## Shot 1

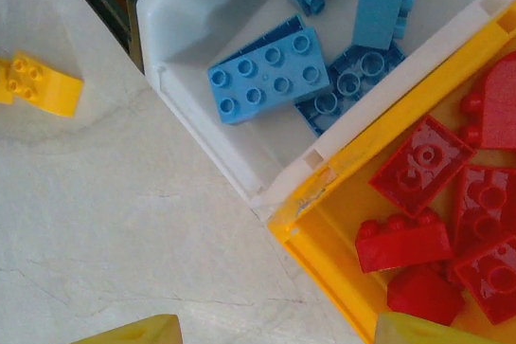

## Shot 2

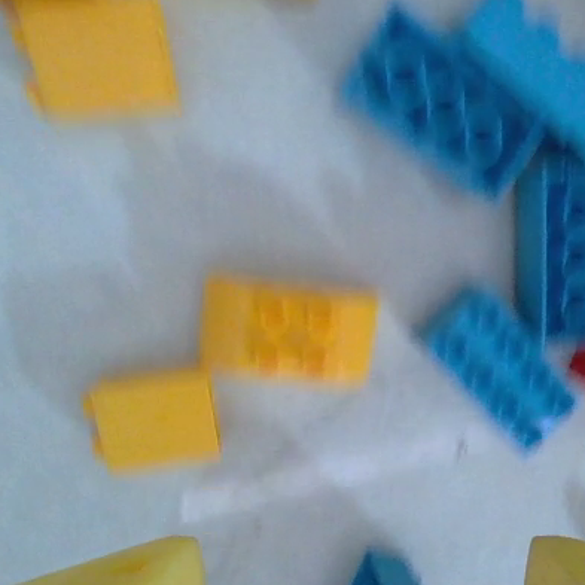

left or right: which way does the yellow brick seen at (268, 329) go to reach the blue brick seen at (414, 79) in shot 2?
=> Right
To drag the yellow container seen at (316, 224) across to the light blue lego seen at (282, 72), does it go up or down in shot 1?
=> Up
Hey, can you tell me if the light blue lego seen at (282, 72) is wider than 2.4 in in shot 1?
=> No
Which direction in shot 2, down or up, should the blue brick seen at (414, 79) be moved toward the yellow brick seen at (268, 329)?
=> Down
